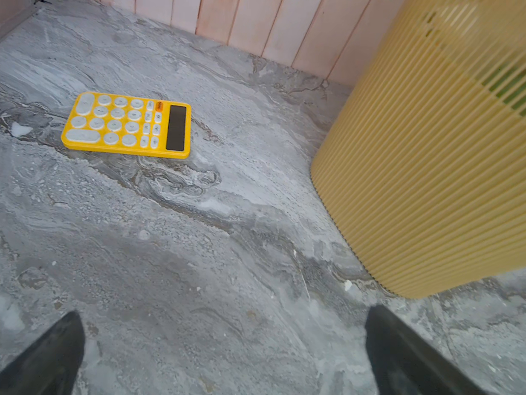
What size is the yellow calculator along its longest edge? Round it. Tell me briefly.
Answer:
around 5in
I'd like to know which is nearer the camera: the yellow lattice bin or the yellow calculator. Tell me briefly.
Answer:
Pretty sure it's the yellow lattice bin.
